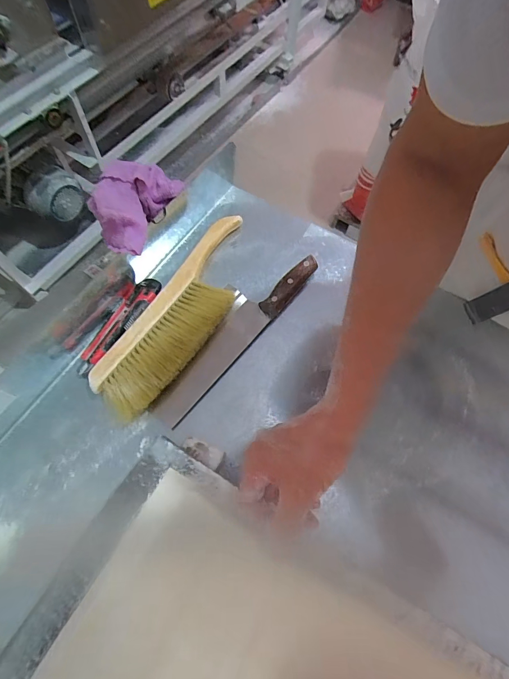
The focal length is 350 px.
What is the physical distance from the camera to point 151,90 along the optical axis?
170.5 centimetres

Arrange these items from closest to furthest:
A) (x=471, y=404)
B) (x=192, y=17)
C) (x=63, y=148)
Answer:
1. (x=471, y=404)
2. (x=63, y=148)
3. (x=192, y=17)

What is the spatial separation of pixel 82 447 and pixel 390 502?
0.385 m

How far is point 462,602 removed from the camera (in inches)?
15.56

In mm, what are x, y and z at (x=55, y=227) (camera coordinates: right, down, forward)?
(-879, -494, 1546)

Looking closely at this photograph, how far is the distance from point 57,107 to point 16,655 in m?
1.243

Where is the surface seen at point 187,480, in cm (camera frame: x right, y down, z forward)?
(-7.2, 15.2, 37.6)

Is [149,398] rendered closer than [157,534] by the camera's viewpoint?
No

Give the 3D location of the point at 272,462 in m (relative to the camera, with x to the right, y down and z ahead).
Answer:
(0.016, 0.108, 0.307)

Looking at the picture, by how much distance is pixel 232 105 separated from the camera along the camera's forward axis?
2007 mm

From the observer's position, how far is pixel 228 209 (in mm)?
614

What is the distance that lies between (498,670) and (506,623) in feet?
0.199

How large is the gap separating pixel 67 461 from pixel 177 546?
0.183 meters

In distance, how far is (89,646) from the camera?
0.295 metres

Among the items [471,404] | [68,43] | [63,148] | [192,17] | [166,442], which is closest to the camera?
[166,442]

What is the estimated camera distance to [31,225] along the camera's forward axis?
151.6 centimetres

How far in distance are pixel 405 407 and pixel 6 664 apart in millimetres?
495

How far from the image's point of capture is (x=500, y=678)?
34.0cm

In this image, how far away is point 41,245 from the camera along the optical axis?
1.646 m

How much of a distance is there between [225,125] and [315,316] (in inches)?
76.82

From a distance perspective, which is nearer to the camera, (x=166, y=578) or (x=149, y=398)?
(x=166, y=578)

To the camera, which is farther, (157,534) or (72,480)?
(72,480)

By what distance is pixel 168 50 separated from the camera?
1548 millimetres
